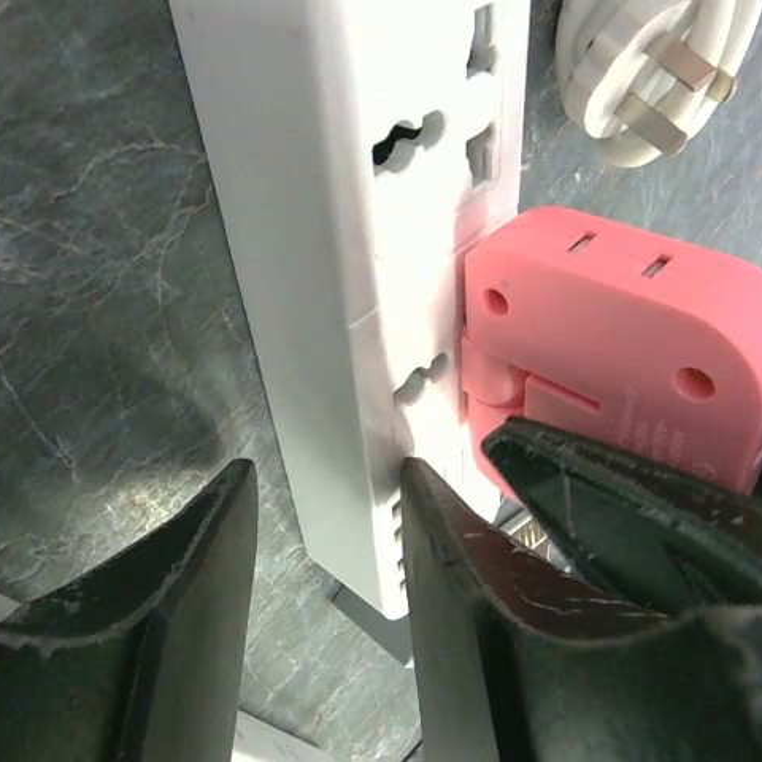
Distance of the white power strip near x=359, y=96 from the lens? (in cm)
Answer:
The camera is 9.1 cm from the white power strip near x=359, y=96.
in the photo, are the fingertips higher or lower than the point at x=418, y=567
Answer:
In the photo, the fingertips appear higher than the point at x=418, y=567.
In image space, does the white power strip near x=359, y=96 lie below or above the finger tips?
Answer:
In the photo, the white power strip near x=359, y=96 is above the finger tips.
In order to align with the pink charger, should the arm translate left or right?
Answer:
That's right.
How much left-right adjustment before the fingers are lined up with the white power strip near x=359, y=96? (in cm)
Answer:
0.5 cm right, approximately.
